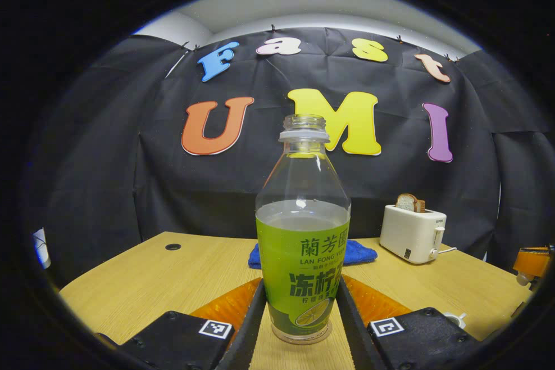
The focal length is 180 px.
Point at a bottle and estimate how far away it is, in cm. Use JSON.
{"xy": [302, 200], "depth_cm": 9.4}
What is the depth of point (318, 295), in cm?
10.4
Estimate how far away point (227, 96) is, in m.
0.555
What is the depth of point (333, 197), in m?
0.098
